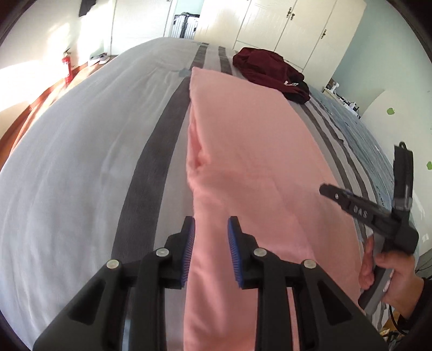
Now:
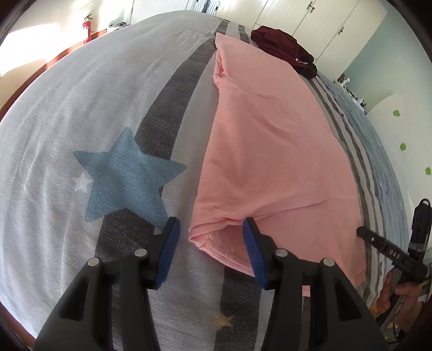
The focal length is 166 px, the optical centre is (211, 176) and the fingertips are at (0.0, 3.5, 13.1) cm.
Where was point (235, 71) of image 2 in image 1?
[215, 139]
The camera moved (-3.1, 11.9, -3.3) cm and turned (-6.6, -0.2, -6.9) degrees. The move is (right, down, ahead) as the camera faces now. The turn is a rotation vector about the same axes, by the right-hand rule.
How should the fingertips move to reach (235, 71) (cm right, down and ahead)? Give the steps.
Same point in image 1: (215, 139)
Lens distortion: too large to triangulate
Depth ≈ 25.2 cm
Right of the camera ≈ 4.3 cm
Down from the camera ≈ -18.7 cm
Offset = (right, down, depth) - fingertips = (4.3, -18.7, 25.2) - (0.0, 3.5, 13.1) = (4.3, -22.2, 12.1) cm
Between the fingers? no
